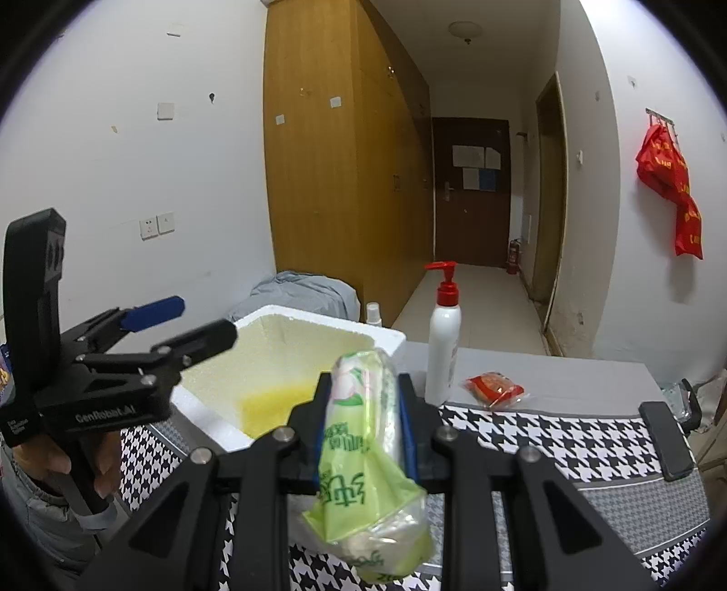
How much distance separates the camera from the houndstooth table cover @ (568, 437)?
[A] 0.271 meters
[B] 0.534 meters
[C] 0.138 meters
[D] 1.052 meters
A
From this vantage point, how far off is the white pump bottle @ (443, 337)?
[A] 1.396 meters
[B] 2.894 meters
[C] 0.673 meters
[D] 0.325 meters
D
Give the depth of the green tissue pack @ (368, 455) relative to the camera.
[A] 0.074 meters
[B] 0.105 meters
A
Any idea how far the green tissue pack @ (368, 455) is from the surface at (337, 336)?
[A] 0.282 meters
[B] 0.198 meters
B
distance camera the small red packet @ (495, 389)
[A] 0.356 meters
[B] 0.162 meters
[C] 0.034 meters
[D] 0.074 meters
A
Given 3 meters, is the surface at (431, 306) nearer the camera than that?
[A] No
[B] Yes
B
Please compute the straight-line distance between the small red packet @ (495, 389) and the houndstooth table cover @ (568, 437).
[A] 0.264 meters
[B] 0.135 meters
B
